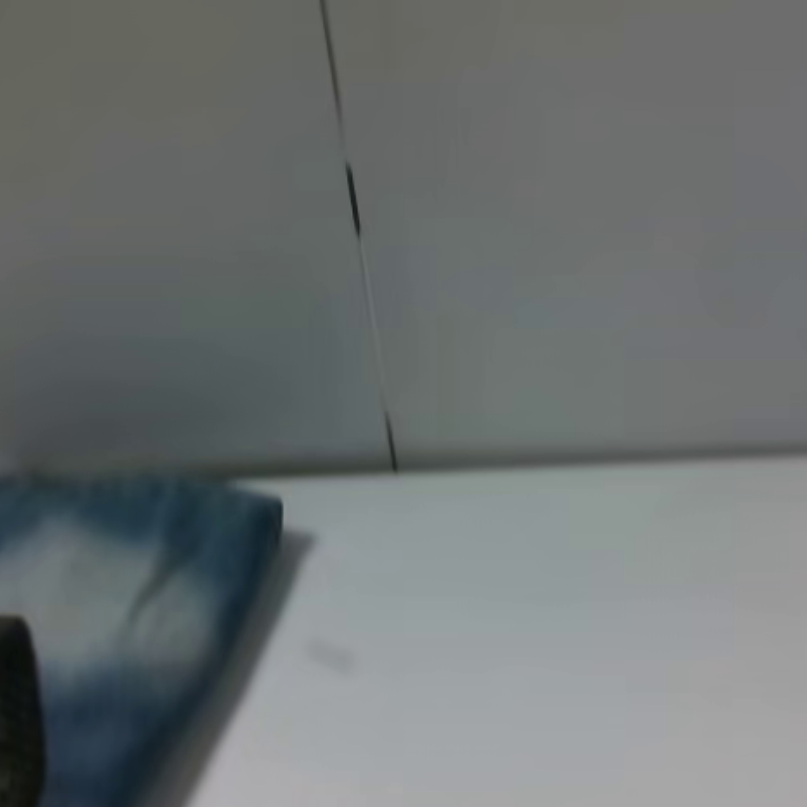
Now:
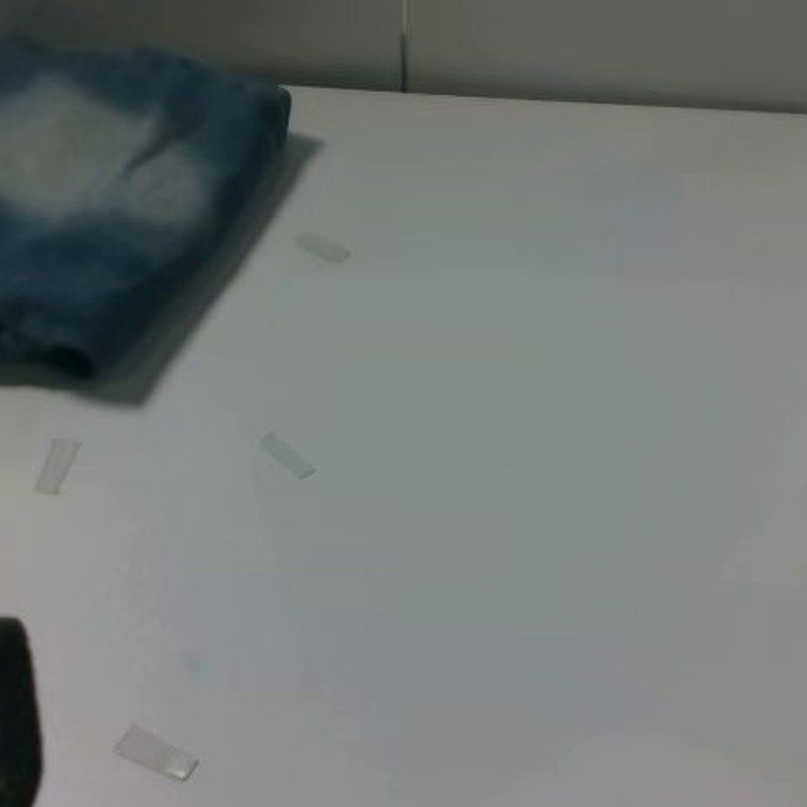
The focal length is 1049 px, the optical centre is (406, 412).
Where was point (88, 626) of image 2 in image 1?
out of view
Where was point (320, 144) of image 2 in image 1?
[315, 537]
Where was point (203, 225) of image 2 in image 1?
[208, 656]
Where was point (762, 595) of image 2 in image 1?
out of view
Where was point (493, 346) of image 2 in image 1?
[505, 750]
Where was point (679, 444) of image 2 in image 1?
out of view
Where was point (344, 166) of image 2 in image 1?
[340, 559]
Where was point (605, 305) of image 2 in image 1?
[610, 687]
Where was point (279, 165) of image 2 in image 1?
[277, 565]
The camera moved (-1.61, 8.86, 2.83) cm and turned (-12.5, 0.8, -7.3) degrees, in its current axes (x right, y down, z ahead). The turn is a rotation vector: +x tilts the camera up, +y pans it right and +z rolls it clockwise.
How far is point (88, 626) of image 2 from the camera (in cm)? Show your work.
Same point in image 1: out of view, so can't triangulate
Estimated depth ~ 42.4 cm
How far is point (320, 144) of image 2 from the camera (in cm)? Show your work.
Same point in image 1: (315, 537)
Lens distortion: small
With the camera's turn undone = (315, 537) rotated by (12.5, -0.8, 7.3) degrees = (300, 294)
Disparity in y = 294 - 144 = 150 px
Pixels from centre = 294 - 412 = -118 px
Depth = (focal length * move down - pixels from centre * move ahead) / disparity = (1049 * 8.86 - (-118) * 2.83) / 150 = (9294.14 - (-333.94)) / 150 = 9628.08 / 150 = 64.2 cm
